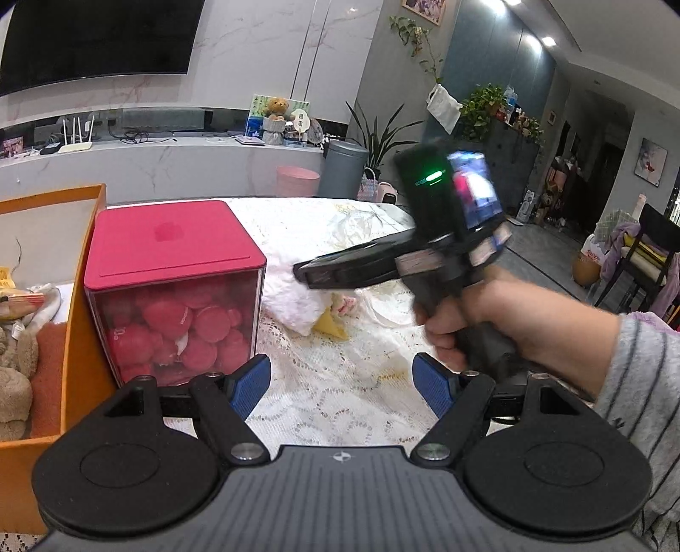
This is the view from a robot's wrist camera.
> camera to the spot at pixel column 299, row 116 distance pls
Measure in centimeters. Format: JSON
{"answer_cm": 174.9}
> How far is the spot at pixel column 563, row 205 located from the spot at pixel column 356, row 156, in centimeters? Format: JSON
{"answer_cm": 423.6}
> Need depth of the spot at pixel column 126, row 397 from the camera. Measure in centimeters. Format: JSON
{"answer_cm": 7.3}
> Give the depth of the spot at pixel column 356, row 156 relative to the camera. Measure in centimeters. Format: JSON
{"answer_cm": 166.9}
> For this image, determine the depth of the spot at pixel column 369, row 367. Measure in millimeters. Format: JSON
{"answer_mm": 301}
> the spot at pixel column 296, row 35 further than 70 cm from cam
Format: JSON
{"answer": true}
